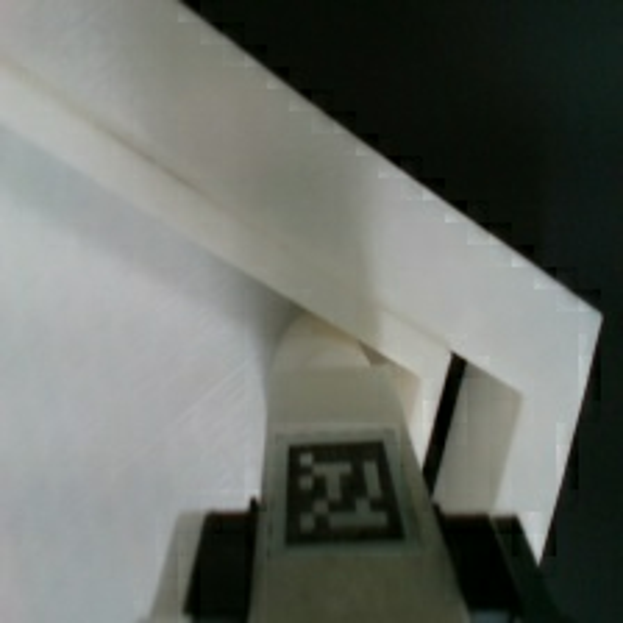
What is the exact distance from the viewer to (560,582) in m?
0.173

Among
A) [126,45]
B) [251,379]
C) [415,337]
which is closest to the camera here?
[126,45]

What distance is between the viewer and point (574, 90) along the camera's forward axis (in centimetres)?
14.5

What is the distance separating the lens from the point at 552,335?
4.92 inches

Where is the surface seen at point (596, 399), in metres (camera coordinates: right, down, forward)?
(0.104, 0.019, 0.164)

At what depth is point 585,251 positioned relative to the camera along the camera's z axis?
0.505ft

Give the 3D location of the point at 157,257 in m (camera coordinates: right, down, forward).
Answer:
(-0.046, -0.008, 0.129)

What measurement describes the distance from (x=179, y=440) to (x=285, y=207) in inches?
2.33

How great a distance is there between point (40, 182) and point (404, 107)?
0.346 feet

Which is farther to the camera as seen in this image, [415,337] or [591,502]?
[591,502]

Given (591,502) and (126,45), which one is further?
(591,502)

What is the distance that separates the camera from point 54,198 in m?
0.122

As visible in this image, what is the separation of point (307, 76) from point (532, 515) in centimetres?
9.9

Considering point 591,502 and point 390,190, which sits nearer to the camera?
point 390,190

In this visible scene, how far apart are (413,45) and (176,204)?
0.076 meters

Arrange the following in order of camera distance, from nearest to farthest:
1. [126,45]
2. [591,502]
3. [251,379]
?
[126,45] < [251,379] < [591,502]

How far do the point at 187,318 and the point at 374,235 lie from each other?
0.059 meters

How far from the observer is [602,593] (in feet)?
0.582

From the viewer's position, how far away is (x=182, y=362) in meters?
0.134

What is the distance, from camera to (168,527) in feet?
0.460

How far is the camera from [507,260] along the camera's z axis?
0.120 meters

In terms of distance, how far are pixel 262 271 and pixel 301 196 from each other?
1.4 cm

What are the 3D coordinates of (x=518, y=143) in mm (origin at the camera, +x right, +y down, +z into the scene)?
(66, -30, 144)
